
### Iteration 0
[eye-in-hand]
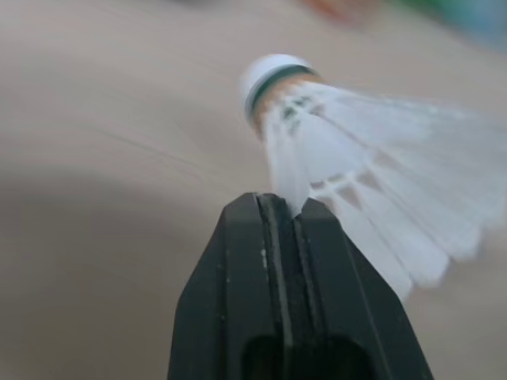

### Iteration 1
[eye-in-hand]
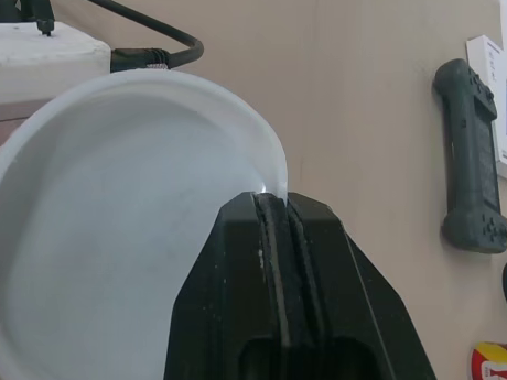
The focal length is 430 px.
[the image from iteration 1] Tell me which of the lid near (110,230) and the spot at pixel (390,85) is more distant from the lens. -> The spot at pixel (390,85)
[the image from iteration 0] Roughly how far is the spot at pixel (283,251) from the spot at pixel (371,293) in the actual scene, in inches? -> 0.6 inches
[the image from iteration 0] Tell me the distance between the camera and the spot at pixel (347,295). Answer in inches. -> 2.5 inches
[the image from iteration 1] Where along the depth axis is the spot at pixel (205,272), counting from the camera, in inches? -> 2.8 inches
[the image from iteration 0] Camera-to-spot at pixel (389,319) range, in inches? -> 2.5 inches
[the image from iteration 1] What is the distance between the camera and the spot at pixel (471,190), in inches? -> 17.7 inches
